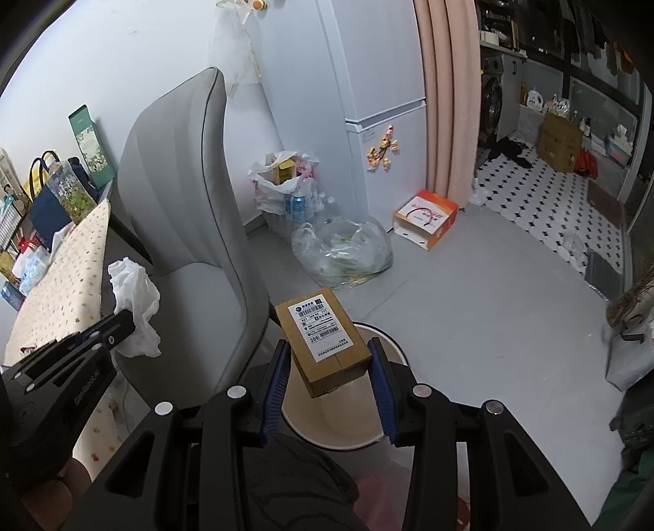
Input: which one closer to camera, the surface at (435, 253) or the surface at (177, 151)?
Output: The surface at (177, 151).
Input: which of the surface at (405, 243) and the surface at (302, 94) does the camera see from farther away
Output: The surface at (405, 243).
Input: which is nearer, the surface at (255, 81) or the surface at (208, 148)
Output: The surface at (208, 148).
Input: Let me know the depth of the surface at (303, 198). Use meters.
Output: 0.926 meters.
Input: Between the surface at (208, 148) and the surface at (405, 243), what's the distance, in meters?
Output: 0.966 meters.
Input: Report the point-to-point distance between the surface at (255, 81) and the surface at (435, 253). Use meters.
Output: 1.087 meters.
